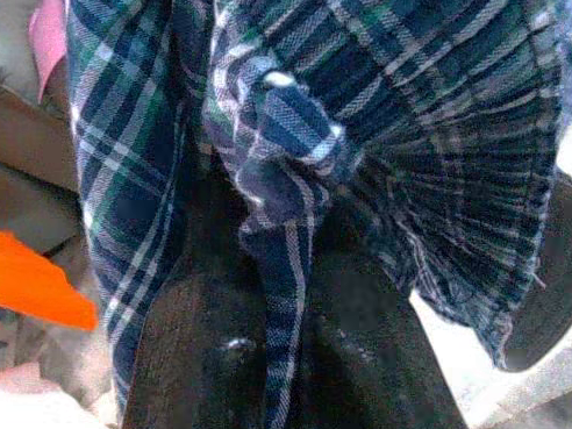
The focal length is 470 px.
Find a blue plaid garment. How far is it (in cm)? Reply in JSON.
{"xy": [362, 52], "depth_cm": 6.3}
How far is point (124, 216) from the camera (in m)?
0.088
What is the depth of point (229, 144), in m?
0.067
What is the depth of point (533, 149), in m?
0.068
